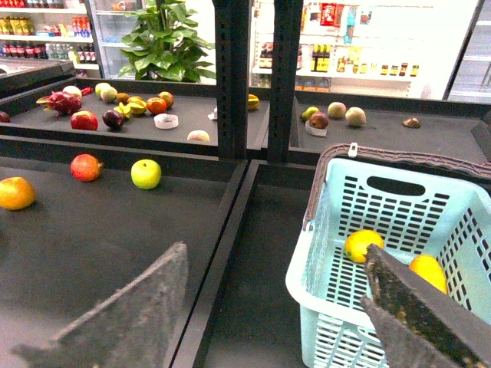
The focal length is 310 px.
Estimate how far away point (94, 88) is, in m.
1.805
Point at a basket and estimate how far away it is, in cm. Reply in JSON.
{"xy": [433, 215], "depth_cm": 60.7}
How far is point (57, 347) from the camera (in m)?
0.070
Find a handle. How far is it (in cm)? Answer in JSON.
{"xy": [472, 172], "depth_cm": 40.1}
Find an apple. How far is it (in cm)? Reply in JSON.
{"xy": [146, 170], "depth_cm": 86.1}
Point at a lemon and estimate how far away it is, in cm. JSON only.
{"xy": [357, 243], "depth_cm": 62.3}
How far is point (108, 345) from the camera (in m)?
0.074
